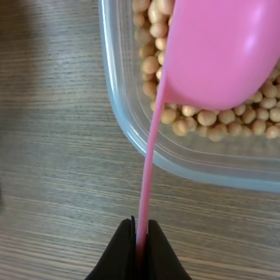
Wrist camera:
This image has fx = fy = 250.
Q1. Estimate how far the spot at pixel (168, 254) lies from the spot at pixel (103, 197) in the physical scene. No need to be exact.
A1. They're about 145 millimeters apart.

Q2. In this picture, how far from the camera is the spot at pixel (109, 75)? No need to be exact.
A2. The spot at pixel (109, 75) sits about 96 millimeters away.

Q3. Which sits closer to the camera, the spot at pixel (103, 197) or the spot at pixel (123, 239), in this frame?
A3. The spot at pixel (123, 239) is closer.

